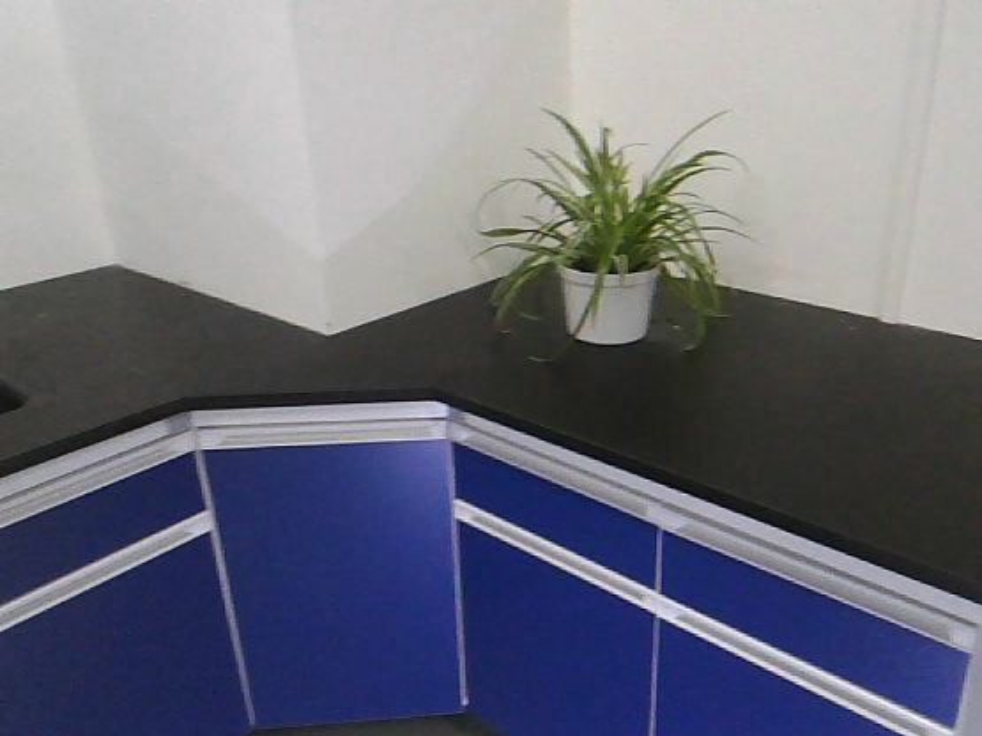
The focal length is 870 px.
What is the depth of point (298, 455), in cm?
136.3
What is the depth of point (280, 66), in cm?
133.8
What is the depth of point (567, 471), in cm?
120.1
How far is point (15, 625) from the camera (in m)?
1.203
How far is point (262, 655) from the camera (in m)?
1.518
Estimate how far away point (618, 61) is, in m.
1.721
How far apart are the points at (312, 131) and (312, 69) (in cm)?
9.4
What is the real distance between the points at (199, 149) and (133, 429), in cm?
51.9
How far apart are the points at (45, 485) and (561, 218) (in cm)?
84.5
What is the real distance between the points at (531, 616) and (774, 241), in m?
0.834
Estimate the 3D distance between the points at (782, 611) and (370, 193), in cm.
100.1
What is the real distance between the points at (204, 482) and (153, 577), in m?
0.173
